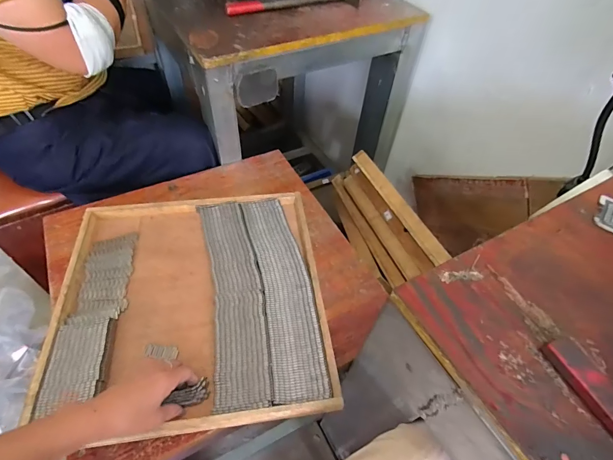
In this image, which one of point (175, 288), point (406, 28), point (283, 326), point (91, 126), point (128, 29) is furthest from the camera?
point (128, 29)

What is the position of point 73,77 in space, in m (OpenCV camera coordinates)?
(-0.470, -0.302, 0.684)

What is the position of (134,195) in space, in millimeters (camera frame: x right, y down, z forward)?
(-357, -68, 691)

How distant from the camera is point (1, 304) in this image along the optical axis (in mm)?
711

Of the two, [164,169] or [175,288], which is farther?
[164,169]

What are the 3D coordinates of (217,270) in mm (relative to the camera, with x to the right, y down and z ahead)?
(-148, 69, 549)

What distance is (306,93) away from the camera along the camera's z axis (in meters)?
1.366

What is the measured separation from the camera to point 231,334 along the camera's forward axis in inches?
18.78

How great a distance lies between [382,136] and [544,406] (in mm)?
838

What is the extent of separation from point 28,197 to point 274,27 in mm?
725

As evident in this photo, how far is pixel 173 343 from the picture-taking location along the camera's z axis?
1.580ft

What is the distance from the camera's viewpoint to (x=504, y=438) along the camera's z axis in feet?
0.800

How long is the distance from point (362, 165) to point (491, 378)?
21.30 inches

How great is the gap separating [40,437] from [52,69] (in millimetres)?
650

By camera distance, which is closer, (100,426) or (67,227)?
(100,426)

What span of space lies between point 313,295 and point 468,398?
11.29 inches

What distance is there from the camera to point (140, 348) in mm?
469

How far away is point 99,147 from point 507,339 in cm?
79.2

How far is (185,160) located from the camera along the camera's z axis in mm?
749

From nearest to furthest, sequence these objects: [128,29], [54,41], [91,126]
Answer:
[54,41], [91,126], [128,29]

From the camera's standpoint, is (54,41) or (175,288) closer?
(175,288)

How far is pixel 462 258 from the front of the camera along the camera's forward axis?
0.336 m

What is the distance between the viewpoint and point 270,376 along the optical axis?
44.0cm
